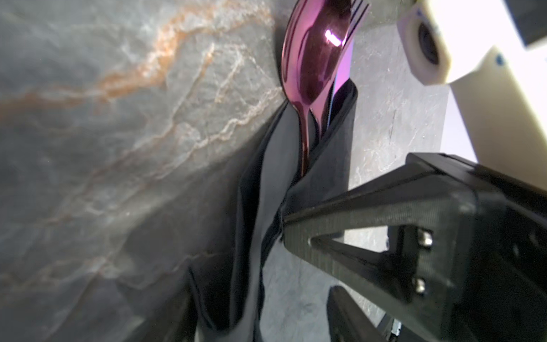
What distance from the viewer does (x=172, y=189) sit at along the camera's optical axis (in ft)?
0.278

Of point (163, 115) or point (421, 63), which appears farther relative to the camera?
point (421, 63)

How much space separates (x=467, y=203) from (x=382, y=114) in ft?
0.522

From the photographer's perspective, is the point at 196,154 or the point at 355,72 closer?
the point at 196,154

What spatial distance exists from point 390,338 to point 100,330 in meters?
0.418

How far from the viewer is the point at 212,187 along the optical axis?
9.8cm

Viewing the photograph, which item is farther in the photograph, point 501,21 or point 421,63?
point 421,63

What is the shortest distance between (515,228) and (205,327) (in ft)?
0.397

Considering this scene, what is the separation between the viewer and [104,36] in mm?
63

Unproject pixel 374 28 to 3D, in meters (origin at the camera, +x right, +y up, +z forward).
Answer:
(0.079, 0.105, 0.194)

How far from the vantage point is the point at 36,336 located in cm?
6.1

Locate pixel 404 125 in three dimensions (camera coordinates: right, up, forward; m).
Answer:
(0.154, 0.051, 0.298)

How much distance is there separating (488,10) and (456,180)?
2.32 inches

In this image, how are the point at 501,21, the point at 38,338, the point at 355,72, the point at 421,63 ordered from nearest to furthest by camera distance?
the point at 38,338
the point at 501,21
the point at 421,63
the point at 355,72

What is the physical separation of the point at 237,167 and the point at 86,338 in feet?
0.242

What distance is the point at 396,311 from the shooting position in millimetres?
115

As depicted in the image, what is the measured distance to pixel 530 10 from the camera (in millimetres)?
81

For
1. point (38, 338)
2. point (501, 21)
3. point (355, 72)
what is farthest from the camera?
point (355, 72)

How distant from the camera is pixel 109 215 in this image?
70 millimetres

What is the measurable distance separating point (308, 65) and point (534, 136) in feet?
0.281

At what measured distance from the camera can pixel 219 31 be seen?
0.090 meters

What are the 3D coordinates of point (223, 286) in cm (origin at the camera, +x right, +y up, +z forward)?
(-2.4, -5.0, 11.1)

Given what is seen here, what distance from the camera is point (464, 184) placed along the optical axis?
4.09 inches
